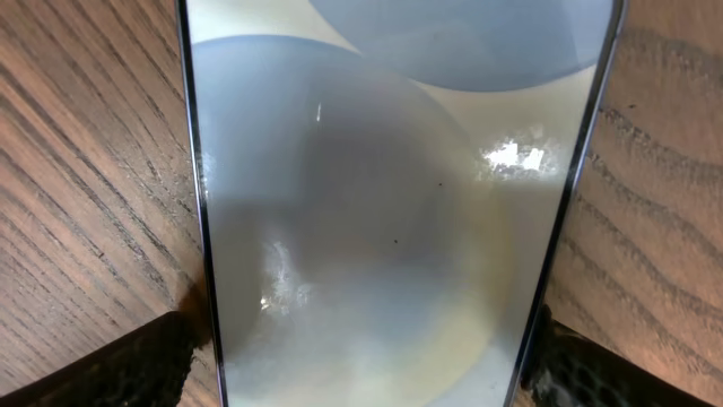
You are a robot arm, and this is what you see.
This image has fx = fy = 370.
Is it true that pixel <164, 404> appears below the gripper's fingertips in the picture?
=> Yes.
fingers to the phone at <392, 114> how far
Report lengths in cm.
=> Close to 5.7 cm.
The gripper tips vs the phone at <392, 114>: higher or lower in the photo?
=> The gripper tips are lower in the photo.
